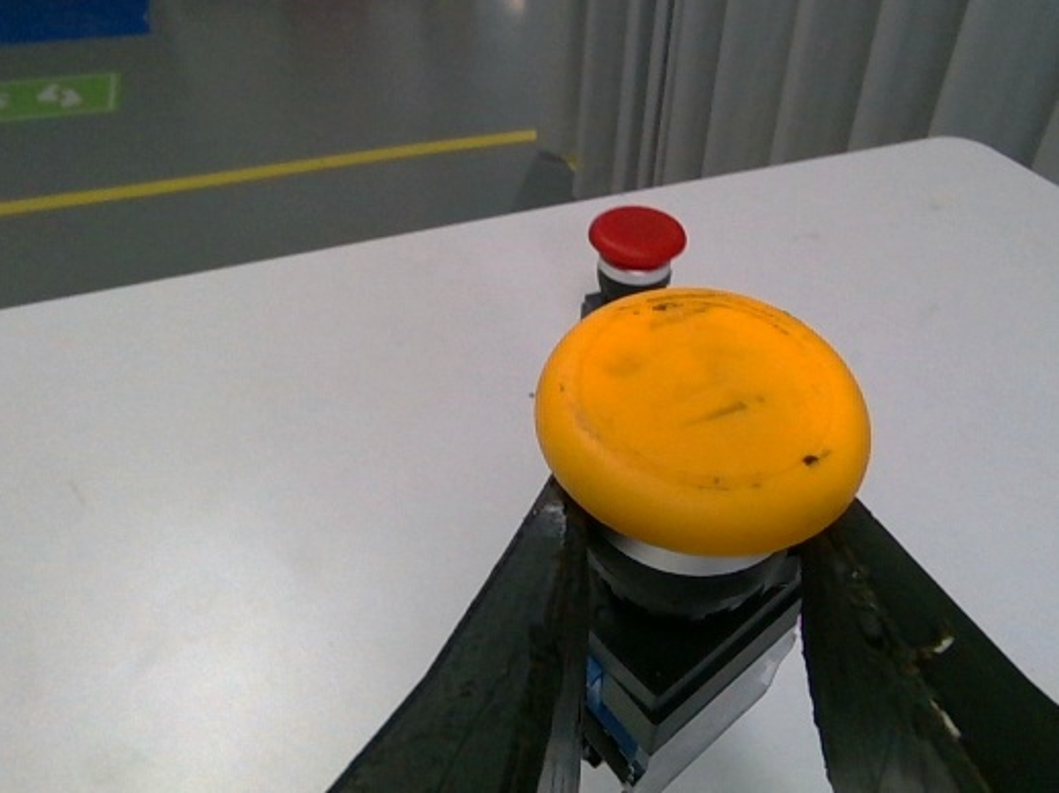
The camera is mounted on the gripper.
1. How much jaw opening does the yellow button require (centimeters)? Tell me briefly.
Around 3.6 centimetres across.
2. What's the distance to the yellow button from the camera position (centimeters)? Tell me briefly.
Approximately 8.4 centimetres.
